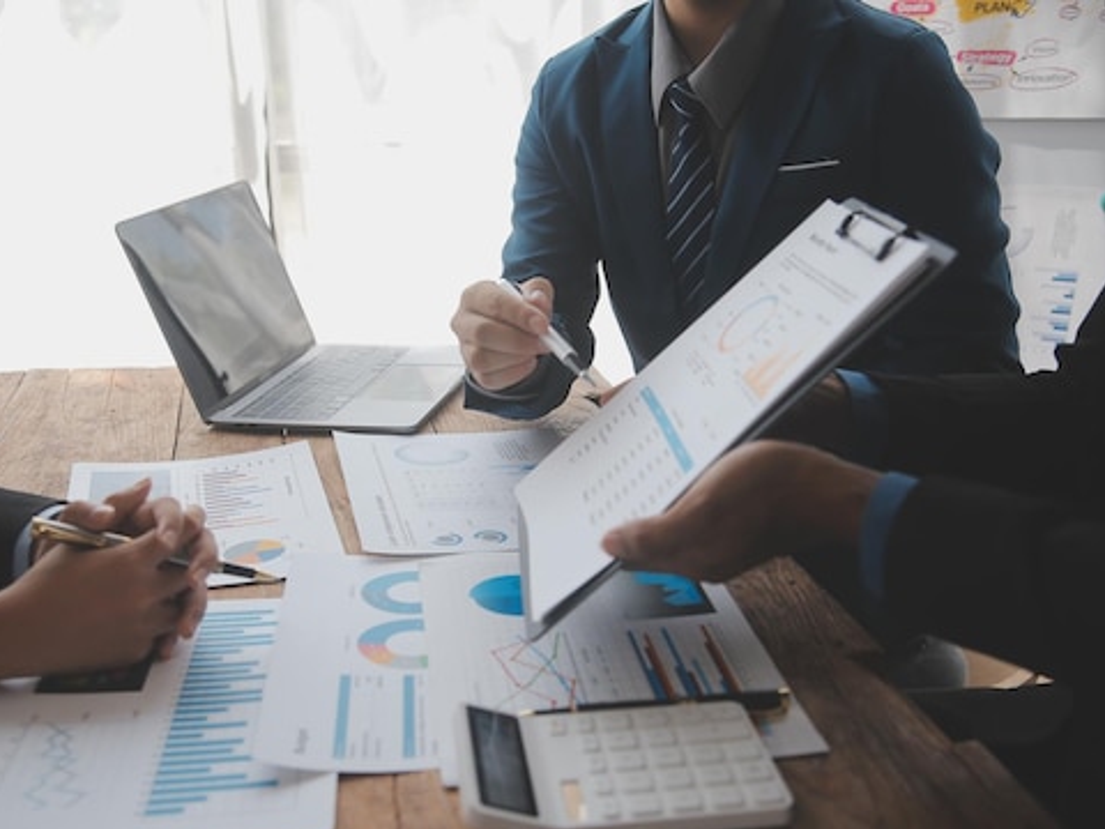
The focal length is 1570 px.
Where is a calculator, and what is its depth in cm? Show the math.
Position in the image: (618, 772)
Opposite edges: (459, 772), (783, 779)
Apparent size = √((783 − 459)² + (779 − 772)²) = 324 px
Actual size ≈ 15.3 cm
Depth = focal length × actual size ÷ apparent size = 1570 × 15.3 ÷ 324 = 74.1 cm
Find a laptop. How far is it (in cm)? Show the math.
Position in the image: (268, 328)
Opposite edges: (120, 222), (415, 429)
Apparent size = √((415 − 120)² + (429 − 222)²) = 360 px
Actual size ≈ 30.7 cm
Depth = focal length × actual size ÷ apparent size = 1570 × 30.7 ÷ 360 = 133.9 cm
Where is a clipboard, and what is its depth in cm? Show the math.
Position in the image: (714, 392)
Opposite edges: (521, 572), (898, 222)
Apparent size = √((898 − 521)² + (572 − 222)²) = 514 px
Actual size ≈ 28.4 cm
Depth = focal length × actual size ÷ apparent size = 1570 × 28.4 ÷ 514 = 86.7 cm
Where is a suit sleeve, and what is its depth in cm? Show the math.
Position in the image: (549, 242)
Opposite edges: (544, 413), (553, 72)
Apparent size = √((553 − 544)² + (413 − 72)²) = 341 px
Actual size ≈ 30.1 cm
Depth = focal length × actual size ÷ apparent size = 1570 × 30.1 ÷ 341 = 138.6 cm
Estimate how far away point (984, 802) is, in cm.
75.2
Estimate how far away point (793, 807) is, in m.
0.74
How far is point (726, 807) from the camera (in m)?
0.73
